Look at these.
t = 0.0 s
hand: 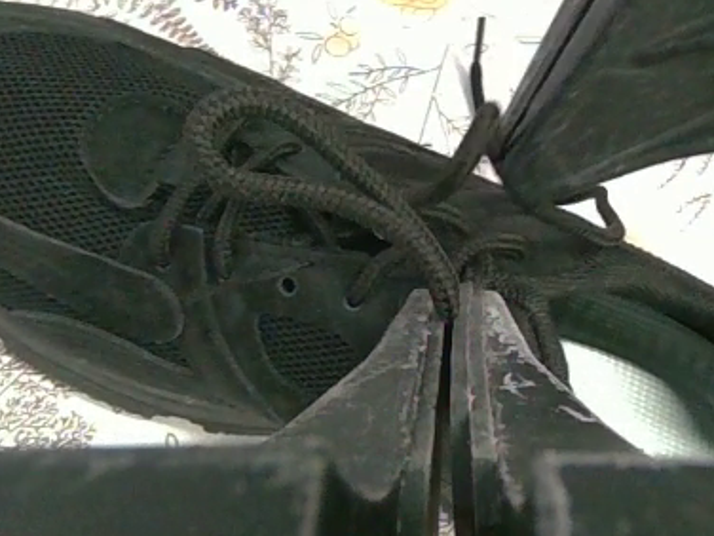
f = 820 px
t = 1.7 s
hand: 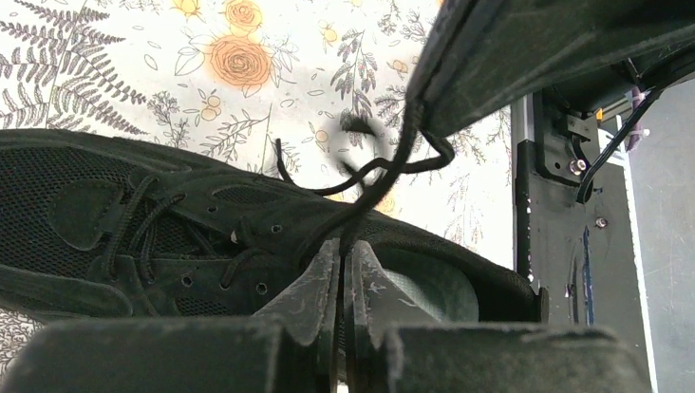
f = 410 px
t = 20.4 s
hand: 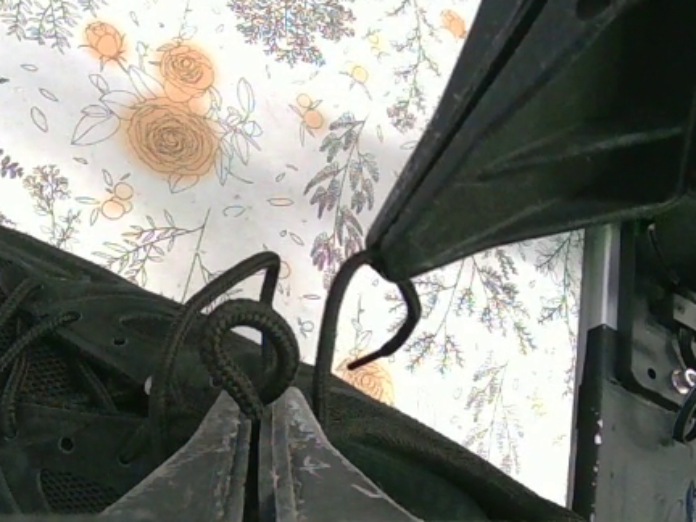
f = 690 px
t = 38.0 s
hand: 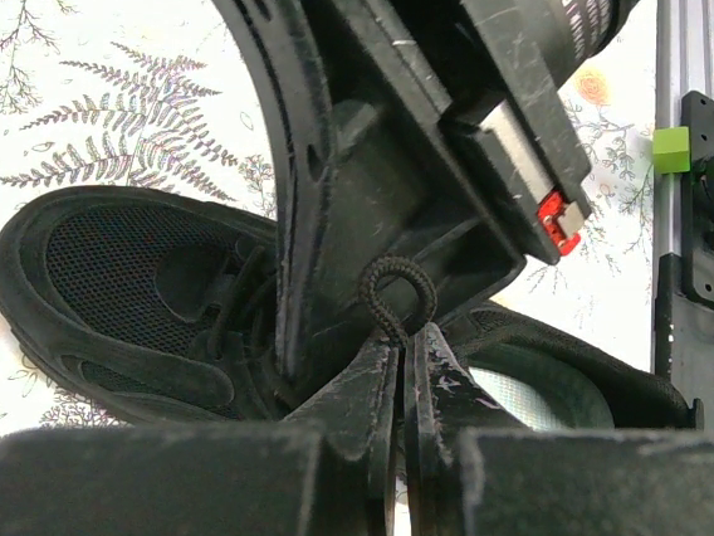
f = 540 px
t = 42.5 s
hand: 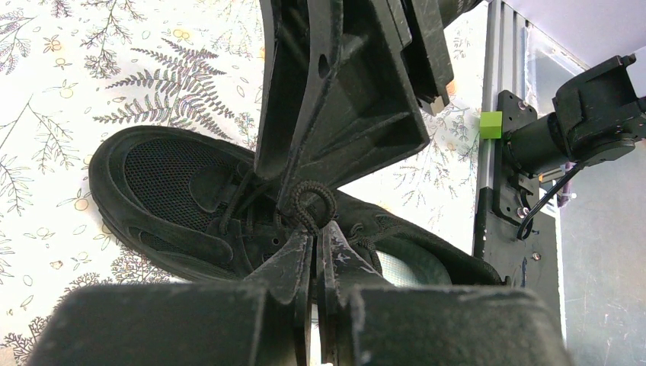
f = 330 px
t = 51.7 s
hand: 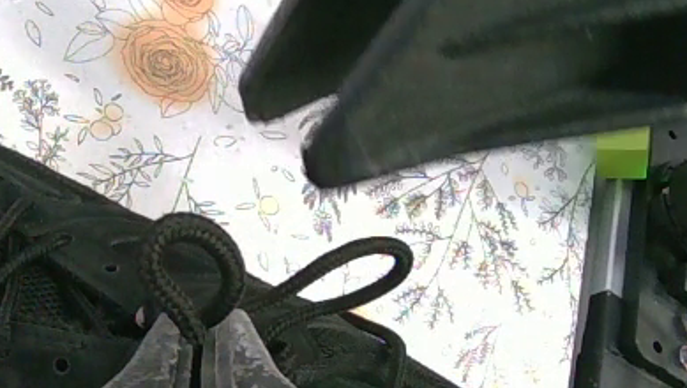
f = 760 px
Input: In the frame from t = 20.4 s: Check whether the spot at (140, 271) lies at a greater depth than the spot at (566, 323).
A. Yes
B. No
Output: B
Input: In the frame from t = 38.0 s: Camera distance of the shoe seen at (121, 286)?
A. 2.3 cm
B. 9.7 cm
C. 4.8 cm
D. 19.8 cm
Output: D
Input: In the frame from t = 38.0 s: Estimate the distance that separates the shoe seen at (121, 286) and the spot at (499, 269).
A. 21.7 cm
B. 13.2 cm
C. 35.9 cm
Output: B
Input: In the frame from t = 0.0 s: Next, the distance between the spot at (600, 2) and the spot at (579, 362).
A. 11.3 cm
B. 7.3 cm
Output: A
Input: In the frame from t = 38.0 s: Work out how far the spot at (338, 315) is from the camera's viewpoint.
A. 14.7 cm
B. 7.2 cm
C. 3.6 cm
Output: A
